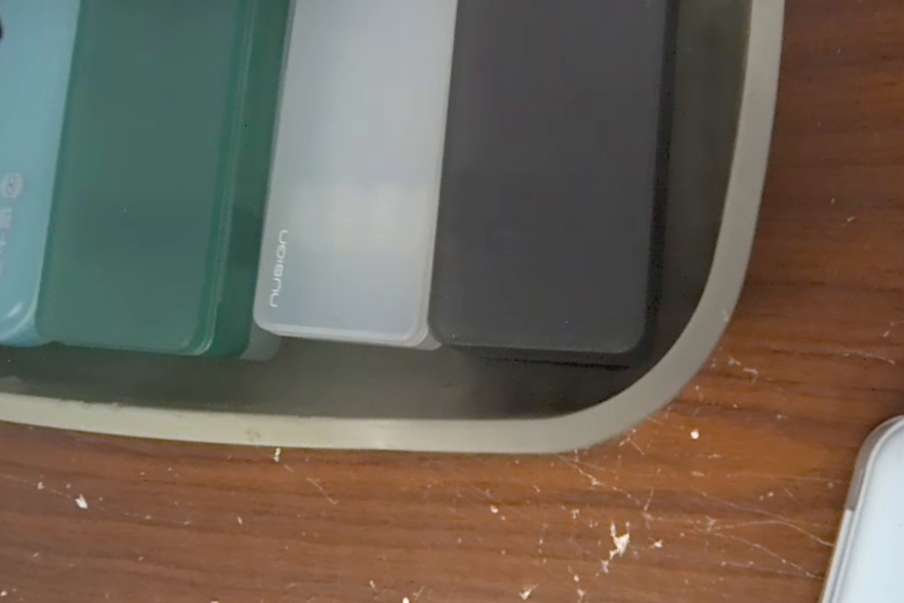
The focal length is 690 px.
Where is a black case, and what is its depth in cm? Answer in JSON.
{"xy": [563, 69], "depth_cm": 21.9}
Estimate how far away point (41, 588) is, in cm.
30.1
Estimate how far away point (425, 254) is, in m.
0.247
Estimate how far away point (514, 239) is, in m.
0.215
